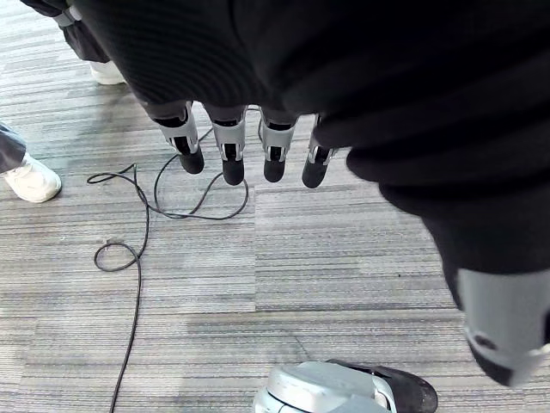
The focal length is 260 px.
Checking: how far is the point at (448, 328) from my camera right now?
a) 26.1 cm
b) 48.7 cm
b) 48.7 cm
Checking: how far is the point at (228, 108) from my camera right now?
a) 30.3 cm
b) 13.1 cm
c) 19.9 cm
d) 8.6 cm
d) 8.6 cm
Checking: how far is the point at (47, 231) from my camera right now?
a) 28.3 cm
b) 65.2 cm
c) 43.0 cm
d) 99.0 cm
b) 65.2 cm
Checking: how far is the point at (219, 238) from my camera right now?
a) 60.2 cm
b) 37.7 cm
a) 60.2 cm
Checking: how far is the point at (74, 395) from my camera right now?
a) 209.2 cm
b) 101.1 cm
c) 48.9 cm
c) 48.9 cm
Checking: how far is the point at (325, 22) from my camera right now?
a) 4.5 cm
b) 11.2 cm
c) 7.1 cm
a) 4.5 cm
